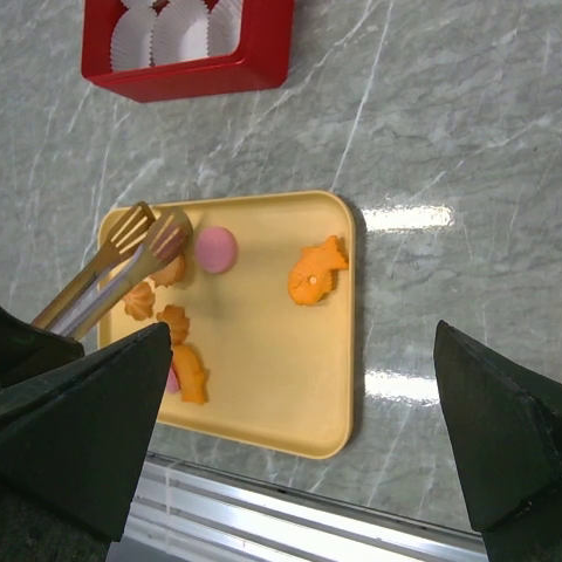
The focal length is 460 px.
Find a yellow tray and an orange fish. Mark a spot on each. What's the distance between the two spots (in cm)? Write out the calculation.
Yellow tray: at (276, 356), depth ≈ 40.7 cm
Orange fish: at (310, 278), depth ≈ 37.4 cm
Offset in the image plane ≈ 7.6 cm
Depth offset = 40.7 - 37.4 = 3.3 cm
Distance = √(offset in the image plane² + depth offset²) = √(7.6² + 3.3²) = 8.3 cm
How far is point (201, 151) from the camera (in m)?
0.451
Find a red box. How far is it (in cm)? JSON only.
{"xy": [258, 63], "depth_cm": 37.0}
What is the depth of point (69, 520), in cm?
9.0
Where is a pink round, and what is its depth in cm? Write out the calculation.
Position in the image: (217, 242)
Edges: (215, 227), (215, 273)
Size in pixels = 273 - 227 = 46 px
True size ≈ 4.3 cm
Distance from the camera = focal length × true size / size in pixels = 460 × 4.3 / 46 = 43.0 cm
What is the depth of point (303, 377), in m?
0.394
